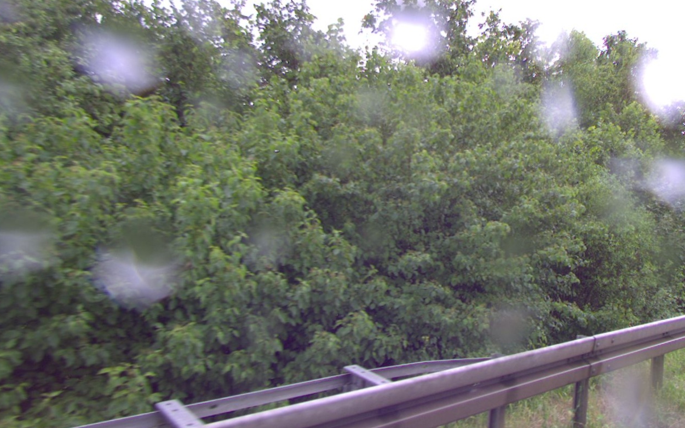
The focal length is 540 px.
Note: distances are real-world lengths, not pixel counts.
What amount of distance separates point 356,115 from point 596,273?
538cm

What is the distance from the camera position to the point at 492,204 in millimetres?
5871

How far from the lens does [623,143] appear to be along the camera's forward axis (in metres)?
11.3

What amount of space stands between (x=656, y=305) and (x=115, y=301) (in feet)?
27.0

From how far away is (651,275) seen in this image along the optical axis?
8.28 metres

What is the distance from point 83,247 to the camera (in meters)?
3.78

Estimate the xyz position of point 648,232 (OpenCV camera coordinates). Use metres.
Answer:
(4.90, 0.28, 8.27)

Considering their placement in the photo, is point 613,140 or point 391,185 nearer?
point 391,185

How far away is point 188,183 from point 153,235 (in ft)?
2.13

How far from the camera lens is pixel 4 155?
14.6ft

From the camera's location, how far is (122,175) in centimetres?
448

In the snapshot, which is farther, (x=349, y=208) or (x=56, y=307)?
(x=349, y=208)

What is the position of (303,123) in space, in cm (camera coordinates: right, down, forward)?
(-43, -100, 632)

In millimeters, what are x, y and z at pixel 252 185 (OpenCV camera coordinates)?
(-706, -218, 4444)

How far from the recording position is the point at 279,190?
4.87m

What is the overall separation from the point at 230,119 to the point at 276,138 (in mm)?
930

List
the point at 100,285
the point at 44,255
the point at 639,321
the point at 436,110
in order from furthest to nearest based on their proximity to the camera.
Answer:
the point at 639,321
the point at 436,110
the point at 100,285
the point at 44,255

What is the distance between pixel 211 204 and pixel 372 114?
289 cm

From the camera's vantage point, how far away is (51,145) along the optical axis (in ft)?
15.3

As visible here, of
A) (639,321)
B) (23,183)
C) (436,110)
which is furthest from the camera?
(639,321)

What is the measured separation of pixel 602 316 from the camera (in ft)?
21.6

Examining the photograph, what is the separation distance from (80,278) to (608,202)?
6.63 metres

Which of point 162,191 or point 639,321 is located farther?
point 639,321
